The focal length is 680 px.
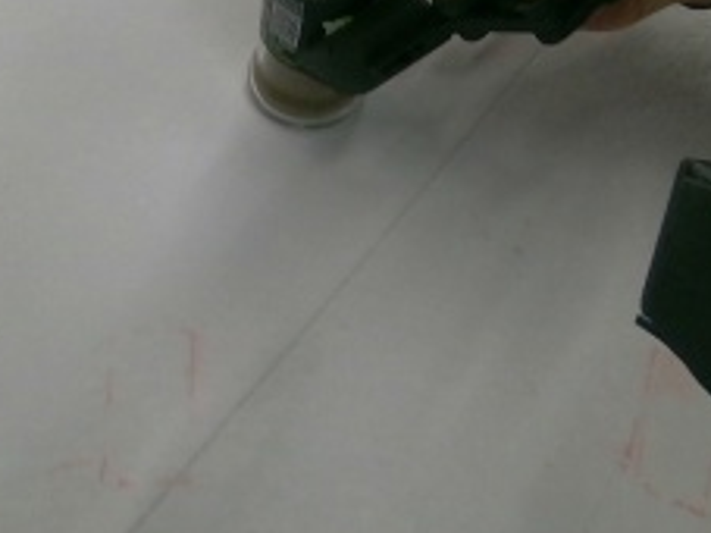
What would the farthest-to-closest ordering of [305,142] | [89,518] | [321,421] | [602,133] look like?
[602,133] > [305,142] > [321,421] > [89,518]

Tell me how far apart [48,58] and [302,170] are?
0.327ft

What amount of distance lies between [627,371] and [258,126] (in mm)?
140

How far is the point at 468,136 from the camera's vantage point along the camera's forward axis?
0.808 feet

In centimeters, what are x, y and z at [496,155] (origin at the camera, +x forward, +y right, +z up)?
(24.5, 4.8, 3.9)

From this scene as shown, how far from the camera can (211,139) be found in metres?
0.224

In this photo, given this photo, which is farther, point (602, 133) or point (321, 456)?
point (602, 133)

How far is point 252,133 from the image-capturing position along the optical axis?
0.750 ft

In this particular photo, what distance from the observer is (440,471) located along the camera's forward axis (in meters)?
0.191

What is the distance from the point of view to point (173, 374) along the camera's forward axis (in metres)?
0.186

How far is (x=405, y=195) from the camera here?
22.9 centimetres

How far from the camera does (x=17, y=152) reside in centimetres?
20.7

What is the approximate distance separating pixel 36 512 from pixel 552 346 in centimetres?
15.3

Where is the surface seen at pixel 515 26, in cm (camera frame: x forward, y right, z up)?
(18.1, 4.1, 6.2)

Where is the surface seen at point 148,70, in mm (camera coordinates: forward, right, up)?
(232, -74, 70)

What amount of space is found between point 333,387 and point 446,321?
0.041 m

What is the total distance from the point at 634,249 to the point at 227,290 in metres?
0.135

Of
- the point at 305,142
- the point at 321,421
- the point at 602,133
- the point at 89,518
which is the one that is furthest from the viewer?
the point at 602,133

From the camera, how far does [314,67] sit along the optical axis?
203mm

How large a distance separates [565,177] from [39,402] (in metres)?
0.185

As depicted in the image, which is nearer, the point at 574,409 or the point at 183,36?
the point at 574,409

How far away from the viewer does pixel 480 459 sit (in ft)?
0.639

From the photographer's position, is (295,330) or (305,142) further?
(305,142)
